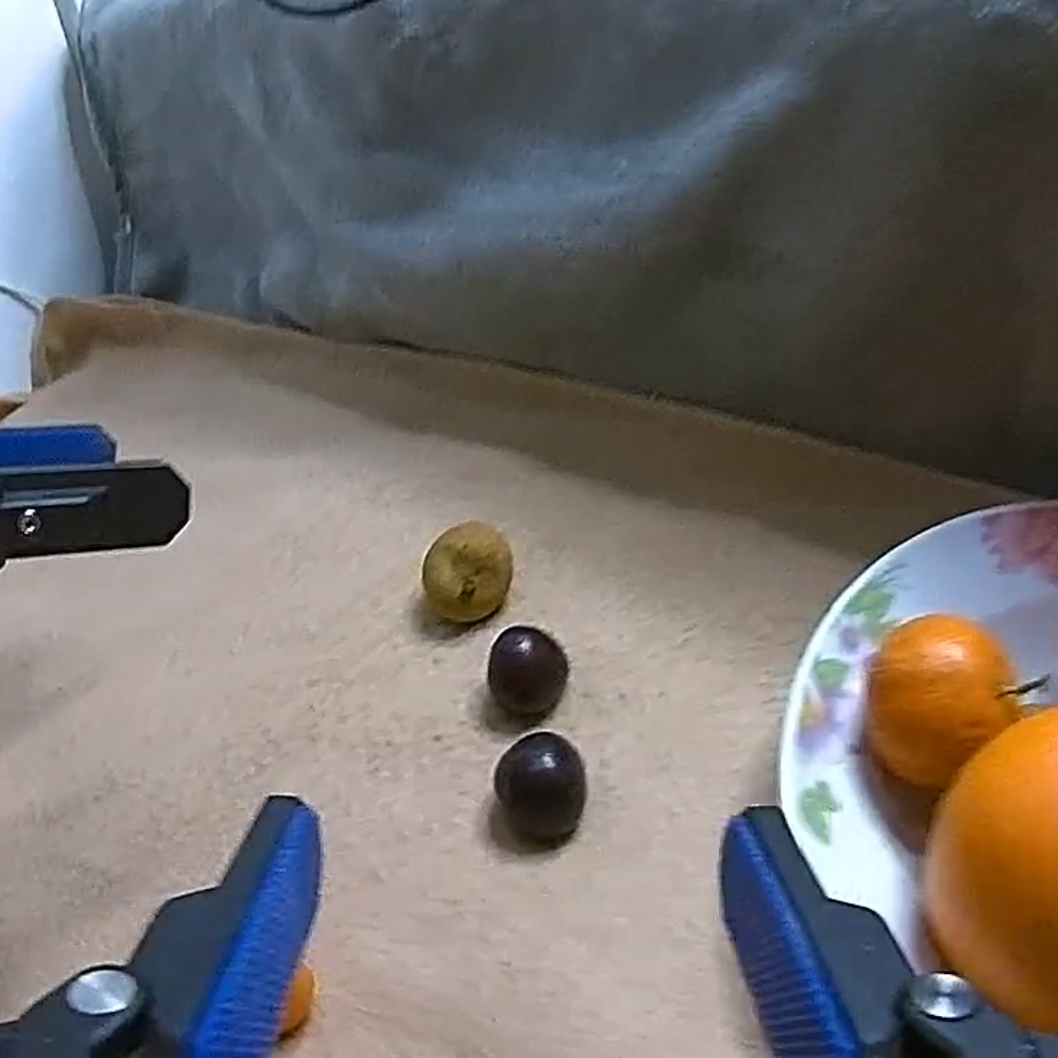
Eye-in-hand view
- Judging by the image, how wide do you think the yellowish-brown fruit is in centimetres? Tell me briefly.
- That'd be about 2.7 centimetres.
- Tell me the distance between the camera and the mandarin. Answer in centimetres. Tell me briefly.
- Around 16.5 centimetres.
